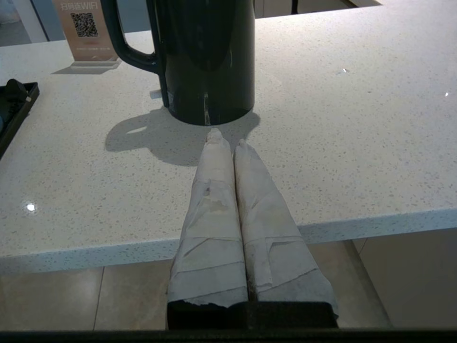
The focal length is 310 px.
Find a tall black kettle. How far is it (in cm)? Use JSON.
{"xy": [201, 61], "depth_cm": 38.1}
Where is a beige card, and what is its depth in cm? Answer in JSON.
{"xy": [97, 46], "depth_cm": 59.8}
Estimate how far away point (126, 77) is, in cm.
57.1
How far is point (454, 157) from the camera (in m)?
0.366
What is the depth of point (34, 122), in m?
0.486
